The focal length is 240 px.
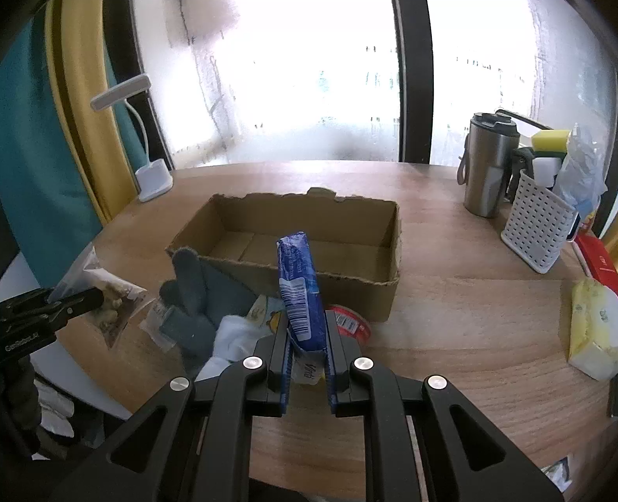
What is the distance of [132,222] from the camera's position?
18.14 inches

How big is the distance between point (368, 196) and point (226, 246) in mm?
255

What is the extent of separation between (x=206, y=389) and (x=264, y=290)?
17.3 centimetres

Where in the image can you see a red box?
(598, 262)

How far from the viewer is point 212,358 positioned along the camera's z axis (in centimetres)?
18.2

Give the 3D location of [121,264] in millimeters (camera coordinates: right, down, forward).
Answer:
(-354, 24, 354)

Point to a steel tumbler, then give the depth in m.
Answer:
(489, 165), 0.275 m

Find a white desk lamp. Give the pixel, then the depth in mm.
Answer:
[152, 179], 534 mm

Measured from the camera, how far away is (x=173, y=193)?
53.5 cm

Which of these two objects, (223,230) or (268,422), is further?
(223,230)

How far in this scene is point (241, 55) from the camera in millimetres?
446

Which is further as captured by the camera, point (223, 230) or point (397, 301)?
point (223, 230)

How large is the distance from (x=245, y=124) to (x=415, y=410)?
702 millimetres

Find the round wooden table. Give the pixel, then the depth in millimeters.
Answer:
[466, 310], 223 millimeters

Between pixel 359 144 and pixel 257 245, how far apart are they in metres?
0.413

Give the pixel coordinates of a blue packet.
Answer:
(300,287)

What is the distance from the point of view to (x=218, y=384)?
6.5 centimetres

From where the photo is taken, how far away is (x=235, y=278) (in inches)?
9.19

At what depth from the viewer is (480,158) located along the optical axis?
28.1 centimetres

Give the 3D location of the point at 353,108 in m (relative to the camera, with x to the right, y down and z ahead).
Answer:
(0.110, -0.348, 0.513)

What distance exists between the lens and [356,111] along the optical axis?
0.515 metres

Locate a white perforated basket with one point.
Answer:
(537,228)

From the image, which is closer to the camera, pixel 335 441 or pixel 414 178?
pixel 335 441
